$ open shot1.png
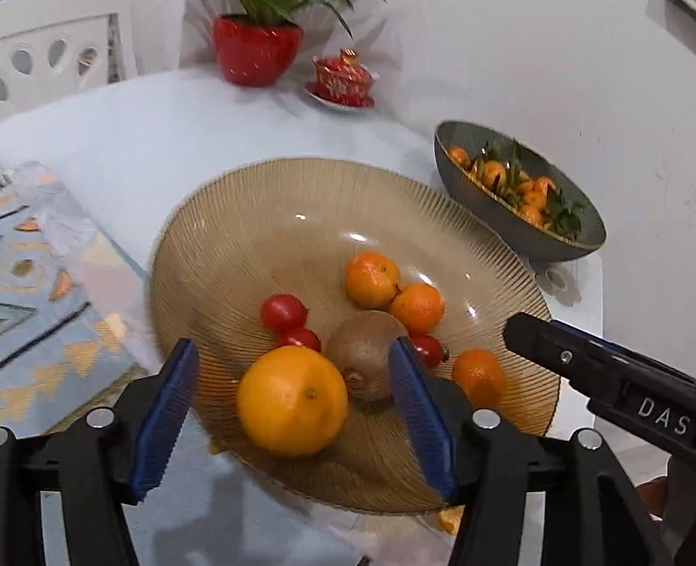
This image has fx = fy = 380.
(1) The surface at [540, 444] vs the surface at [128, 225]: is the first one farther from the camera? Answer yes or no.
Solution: no
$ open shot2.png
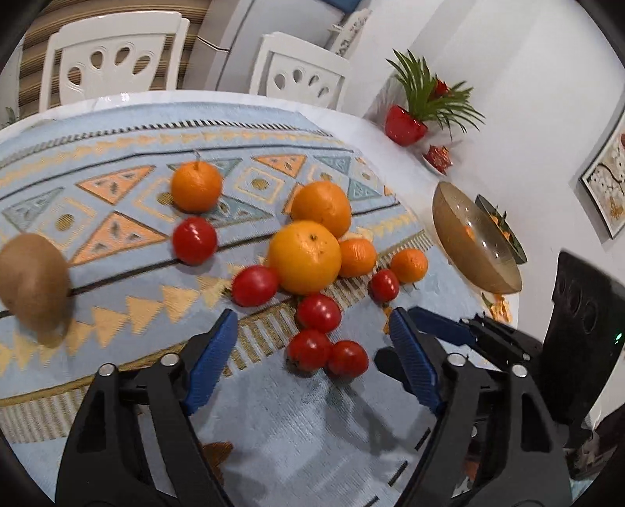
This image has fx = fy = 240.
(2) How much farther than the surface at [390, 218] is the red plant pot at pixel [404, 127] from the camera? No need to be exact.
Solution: 350 mm
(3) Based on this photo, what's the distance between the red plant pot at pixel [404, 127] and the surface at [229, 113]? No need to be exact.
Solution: 586 mm
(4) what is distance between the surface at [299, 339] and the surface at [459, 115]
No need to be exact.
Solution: 940 mm
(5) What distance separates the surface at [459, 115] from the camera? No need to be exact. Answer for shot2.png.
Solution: 667 mm
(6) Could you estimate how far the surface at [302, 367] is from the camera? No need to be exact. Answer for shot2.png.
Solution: 139 mm
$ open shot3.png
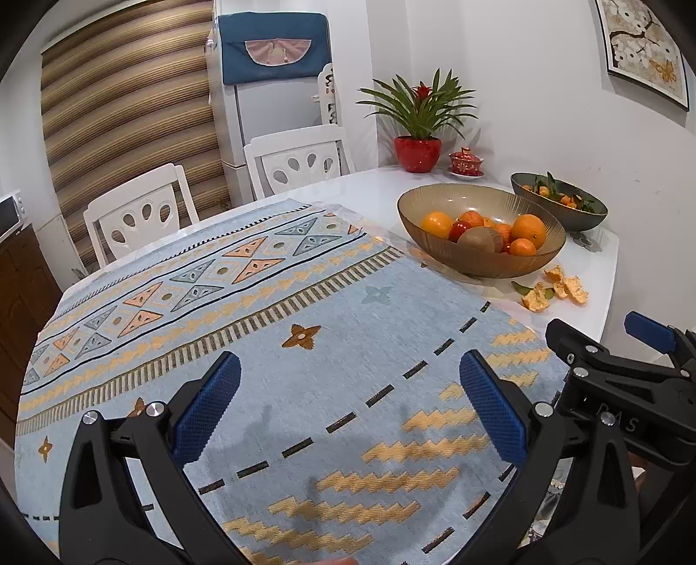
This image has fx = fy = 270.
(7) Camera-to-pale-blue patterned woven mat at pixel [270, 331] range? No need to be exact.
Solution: 283 mm
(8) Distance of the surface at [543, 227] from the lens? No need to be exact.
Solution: 330 mm
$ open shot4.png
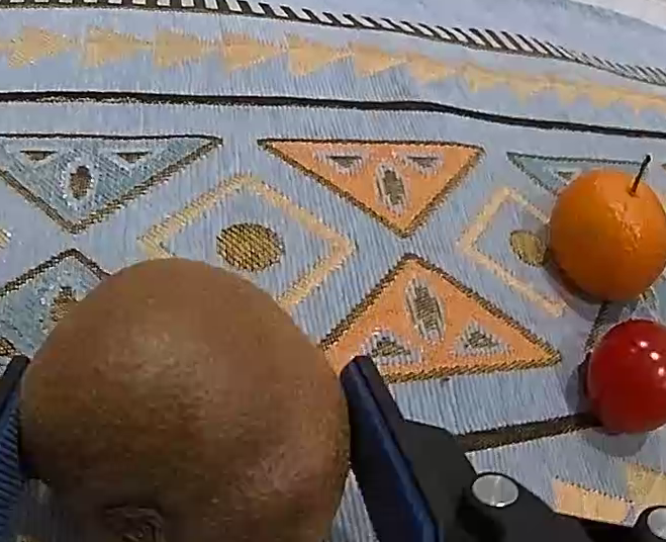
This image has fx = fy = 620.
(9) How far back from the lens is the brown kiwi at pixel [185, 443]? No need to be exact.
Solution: 86 mm
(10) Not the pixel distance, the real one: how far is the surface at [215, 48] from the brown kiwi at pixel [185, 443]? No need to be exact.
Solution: 185 mm
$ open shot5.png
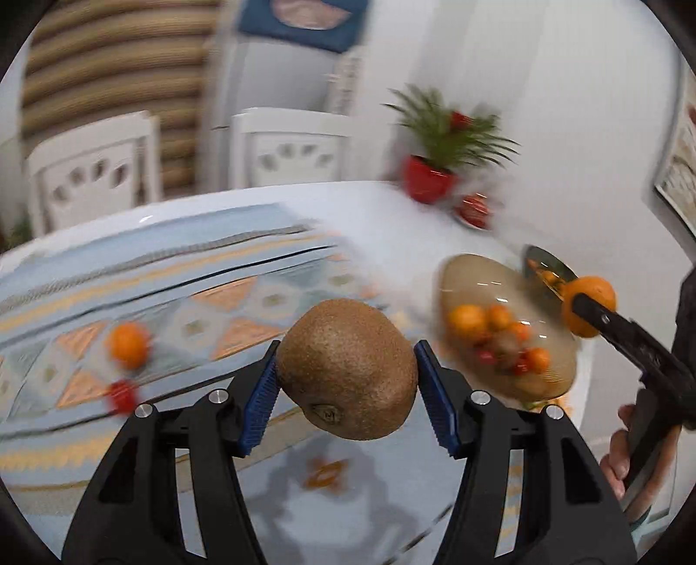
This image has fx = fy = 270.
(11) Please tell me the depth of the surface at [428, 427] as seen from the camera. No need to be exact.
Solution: 235 mm
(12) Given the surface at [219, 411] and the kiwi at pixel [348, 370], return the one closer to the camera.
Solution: the surface at [219, 411]
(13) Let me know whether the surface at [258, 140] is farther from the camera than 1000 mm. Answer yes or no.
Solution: no
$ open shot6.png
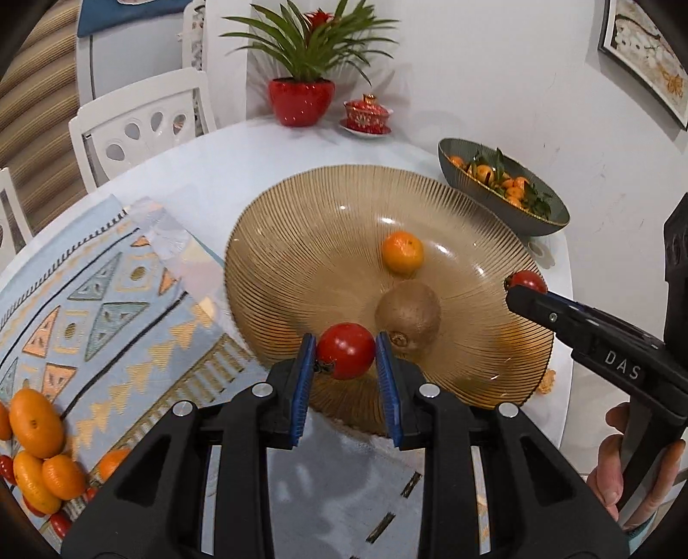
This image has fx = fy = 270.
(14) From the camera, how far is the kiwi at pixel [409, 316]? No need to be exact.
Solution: 189 mm
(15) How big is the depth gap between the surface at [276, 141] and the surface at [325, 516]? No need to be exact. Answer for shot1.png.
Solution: 279 mm
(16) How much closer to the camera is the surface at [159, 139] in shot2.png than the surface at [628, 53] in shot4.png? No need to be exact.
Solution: 168 mm
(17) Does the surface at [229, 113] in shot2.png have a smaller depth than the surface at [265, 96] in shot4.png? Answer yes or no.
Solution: no
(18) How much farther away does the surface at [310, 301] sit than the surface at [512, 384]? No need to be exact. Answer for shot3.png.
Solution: 241 mm
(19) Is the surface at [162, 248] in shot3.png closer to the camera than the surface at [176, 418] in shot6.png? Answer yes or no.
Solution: no
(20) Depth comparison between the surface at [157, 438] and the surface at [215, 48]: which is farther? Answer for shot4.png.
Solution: the surface at [215, 48]
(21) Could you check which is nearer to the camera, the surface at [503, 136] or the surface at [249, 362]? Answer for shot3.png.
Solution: the surface at [249, 362]
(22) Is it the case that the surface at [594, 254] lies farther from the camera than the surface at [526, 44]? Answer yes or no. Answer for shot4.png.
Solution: no
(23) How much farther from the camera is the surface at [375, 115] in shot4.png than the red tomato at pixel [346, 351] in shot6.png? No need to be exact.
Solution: 115 mm
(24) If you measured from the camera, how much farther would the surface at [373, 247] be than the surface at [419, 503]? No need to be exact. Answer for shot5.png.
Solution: 311 mm
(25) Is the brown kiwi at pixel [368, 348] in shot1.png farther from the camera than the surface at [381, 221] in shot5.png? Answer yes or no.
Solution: no
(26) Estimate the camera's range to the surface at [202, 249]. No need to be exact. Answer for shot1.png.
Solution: 231 mm
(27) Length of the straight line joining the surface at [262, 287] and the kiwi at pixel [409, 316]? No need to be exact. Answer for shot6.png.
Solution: 112 mm
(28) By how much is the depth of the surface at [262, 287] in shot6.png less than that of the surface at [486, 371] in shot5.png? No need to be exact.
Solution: 57 mm
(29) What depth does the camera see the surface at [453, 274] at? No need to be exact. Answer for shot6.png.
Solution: 272 mm
